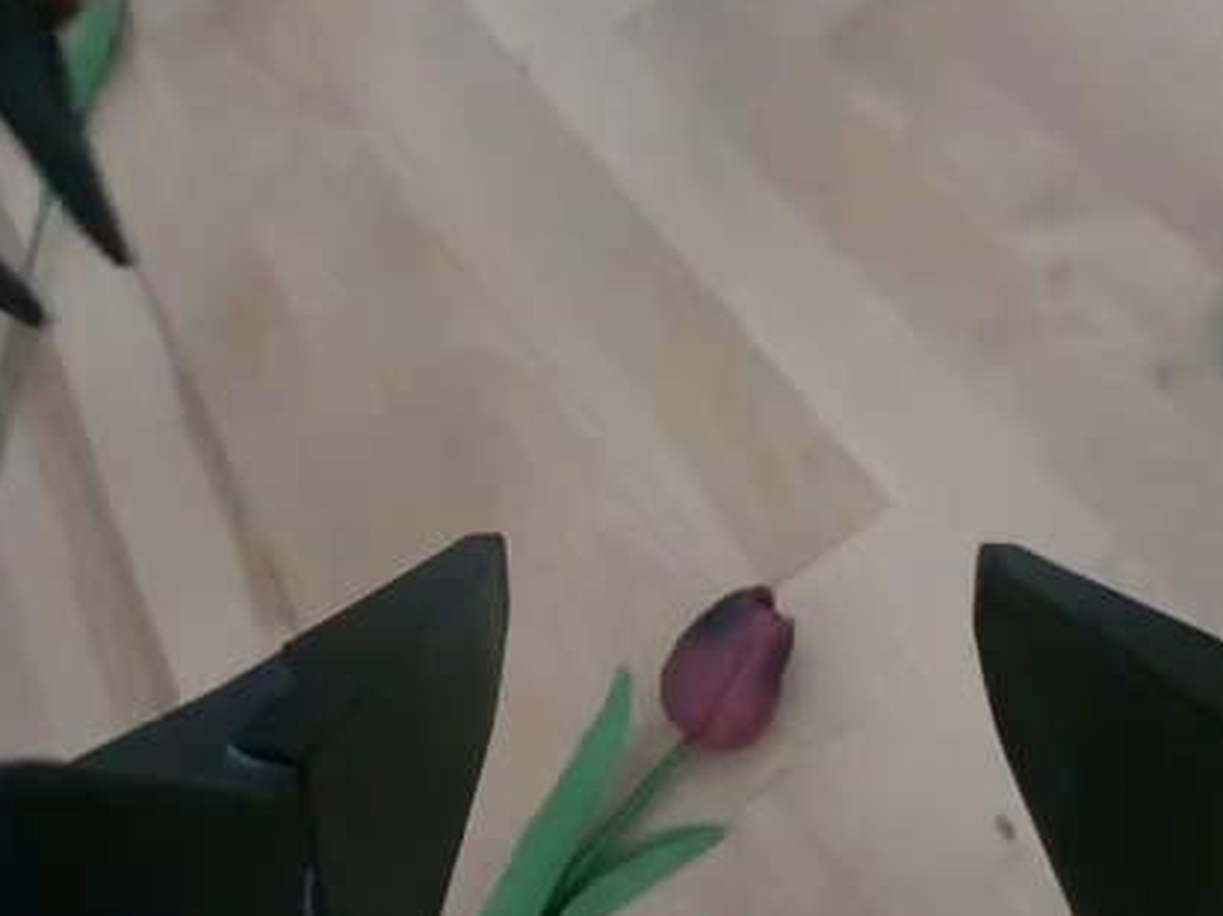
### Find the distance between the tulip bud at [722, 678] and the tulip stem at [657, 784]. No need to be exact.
4cm

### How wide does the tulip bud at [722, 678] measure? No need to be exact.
4cm

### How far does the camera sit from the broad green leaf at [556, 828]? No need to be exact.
27cm

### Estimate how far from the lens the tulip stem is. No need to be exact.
28cm

